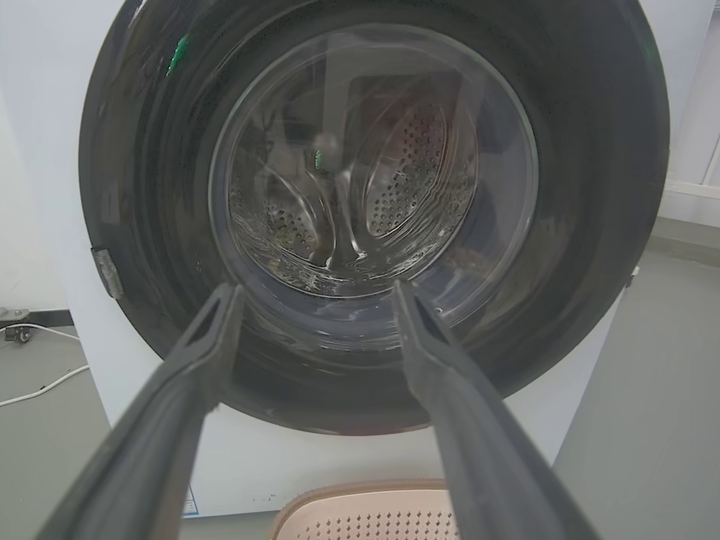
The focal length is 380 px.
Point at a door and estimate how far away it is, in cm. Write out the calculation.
Position in the image: (156, 155)
Opposite edges: (85, 217), (655, 217)
Size in the image = 655 − 85 = 570 px
Physical size ≈ 49.1 cm
Depth = focal length × physical size / size in the image = 380 × 49.1 / 570 = 32.7 cm
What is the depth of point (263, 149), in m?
0.363
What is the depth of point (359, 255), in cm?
45.0
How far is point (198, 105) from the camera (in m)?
0.302
